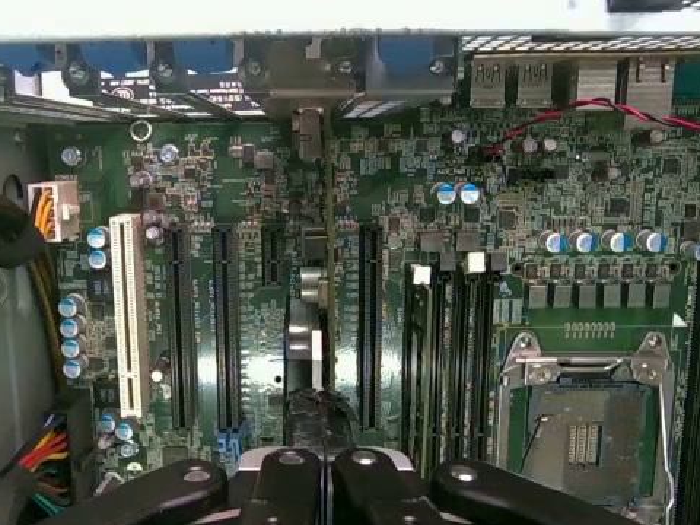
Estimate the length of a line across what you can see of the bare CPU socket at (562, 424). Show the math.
Physical span ≈ 7.2 cm
Endpoints: (495, 424), (659, 424)
Apparent span = 659 − 495 = 164 px
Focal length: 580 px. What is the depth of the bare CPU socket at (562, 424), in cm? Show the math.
Depth = focal length × physical span / apparent span = 580 × 7.2 / 164 = 25.5 cm
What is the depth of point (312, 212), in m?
0.243
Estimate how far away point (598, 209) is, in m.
0.239
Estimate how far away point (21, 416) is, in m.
0.233
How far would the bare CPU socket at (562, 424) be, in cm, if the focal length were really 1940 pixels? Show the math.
Depth = focal length × physical span / apparent span = 1940 × 7.2 / 164 = 85.2 cm
